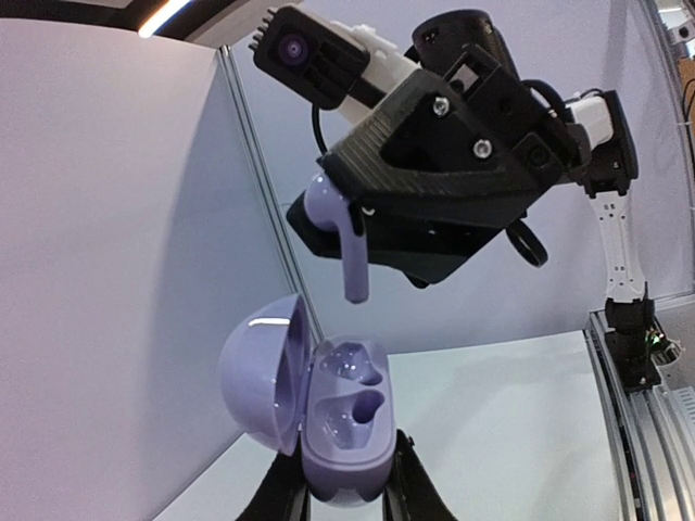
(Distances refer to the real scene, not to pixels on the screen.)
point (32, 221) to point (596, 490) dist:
34.8 in
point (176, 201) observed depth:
28.2 in
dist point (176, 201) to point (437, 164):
28.0 in
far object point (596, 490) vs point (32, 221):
point (32, 221)
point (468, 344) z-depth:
34.6 in
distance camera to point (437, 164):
4.9 in
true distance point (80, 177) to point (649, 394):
39.9 in
